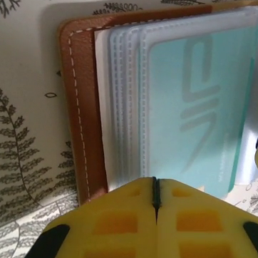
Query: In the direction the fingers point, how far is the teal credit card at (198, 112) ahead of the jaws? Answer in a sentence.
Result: For the fingertips to be even with the teal credit card at (198, 112), the arm must advance 2.3 cm.
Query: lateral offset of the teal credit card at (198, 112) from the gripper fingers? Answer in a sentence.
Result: Measured left/right from the fingertips, the teal credit card at (198, 112) sits 1.6 cm to the right.
